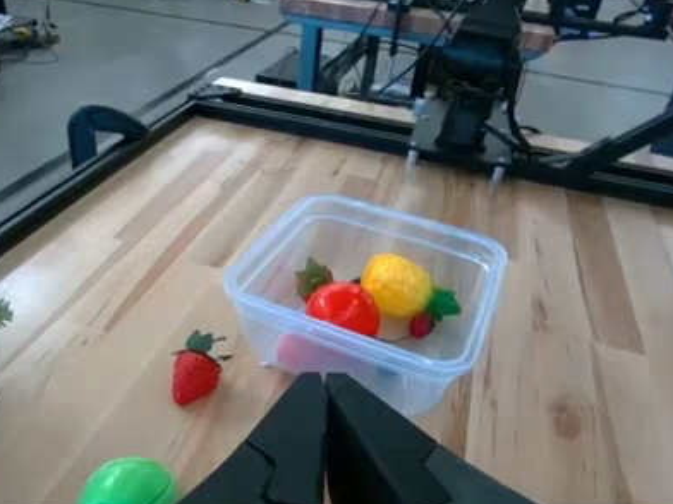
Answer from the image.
1. Taking rightward in the camera view as positive, is the sideways position of the red toy strawberry at (196, 376) minus that of the gripper negative or positive?
negative
2. Measuring the red toy strawberry at (196, 376)'s sideways offset from the gripper along the camera's left-to-right axis, is it positive or negative?
negative
